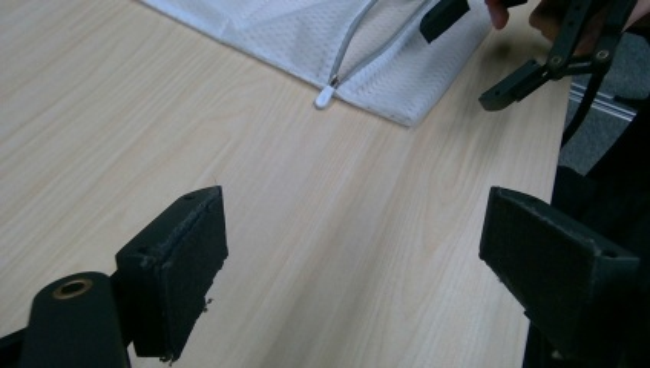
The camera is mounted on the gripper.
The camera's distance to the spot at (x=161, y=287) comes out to 2.5 inches.
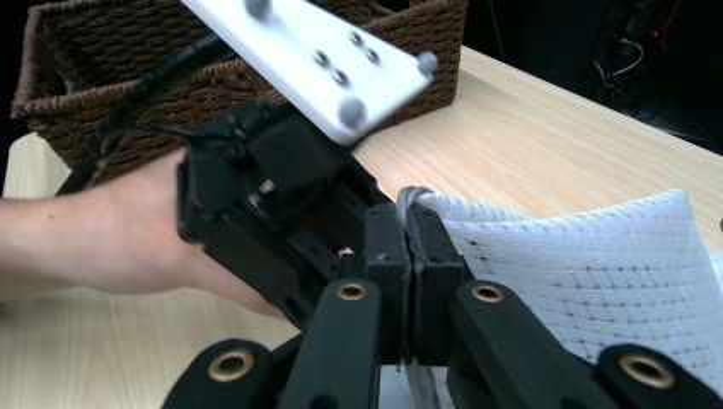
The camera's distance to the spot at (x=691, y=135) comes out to 52.8 inches.
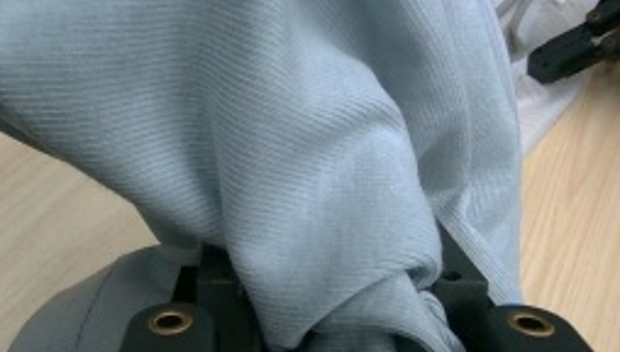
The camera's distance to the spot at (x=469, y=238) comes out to 4.0 inches.
